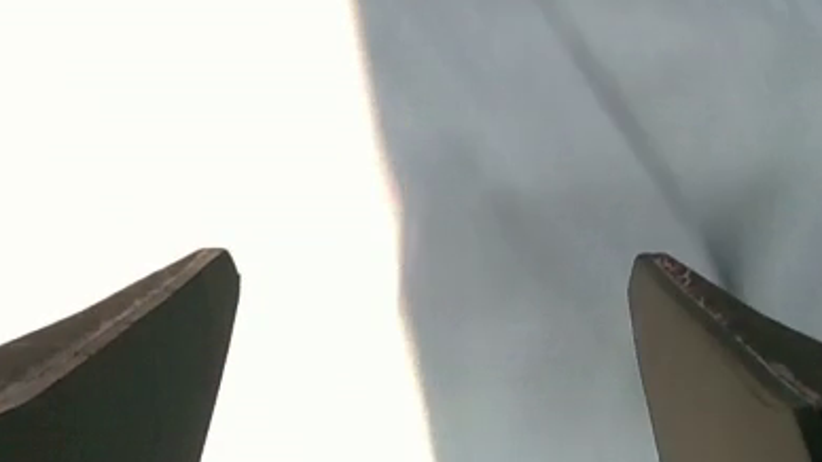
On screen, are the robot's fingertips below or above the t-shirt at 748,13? below
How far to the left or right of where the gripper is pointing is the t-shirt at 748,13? 98 mm to the right
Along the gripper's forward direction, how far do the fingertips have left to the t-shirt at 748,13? about 132 mm
